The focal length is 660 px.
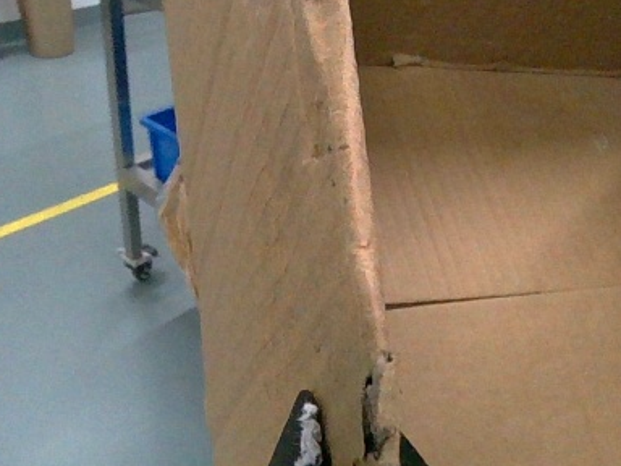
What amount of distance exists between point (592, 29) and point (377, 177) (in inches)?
6.04

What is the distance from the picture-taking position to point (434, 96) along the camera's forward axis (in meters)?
0.360

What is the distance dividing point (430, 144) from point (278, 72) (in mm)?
245

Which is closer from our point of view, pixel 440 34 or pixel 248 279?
pixel 248 279

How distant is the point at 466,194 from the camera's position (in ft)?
1.105

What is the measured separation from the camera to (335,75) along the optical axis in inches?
3.47

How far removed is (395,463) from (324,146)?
0.041 metres

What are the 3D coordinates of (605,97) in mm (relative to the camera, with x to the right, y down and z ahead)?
(175, -80, 402)

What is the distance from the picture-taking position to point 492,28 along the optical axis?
352 millimetres

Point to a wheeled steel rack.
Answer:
(118,101)

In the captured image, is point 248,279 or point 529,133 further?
point 529,133

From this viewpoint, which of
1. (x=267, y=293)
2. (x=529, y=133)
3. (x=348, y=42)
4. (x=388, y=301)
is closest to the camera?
(x=348, y=42)

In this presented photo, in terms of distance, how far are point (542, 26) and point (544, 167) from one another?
0.074 m

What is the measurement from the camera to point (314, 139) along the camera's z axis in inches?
3.59

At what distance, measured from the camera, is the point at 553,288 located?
1.061 feet

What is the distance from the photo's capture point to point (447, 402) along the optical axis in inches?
10.79

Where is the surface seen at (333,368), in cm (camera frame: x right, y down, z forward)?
(0.3, 1.7, 8.3)

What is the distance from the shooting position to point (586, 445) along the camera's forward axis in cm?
28.3
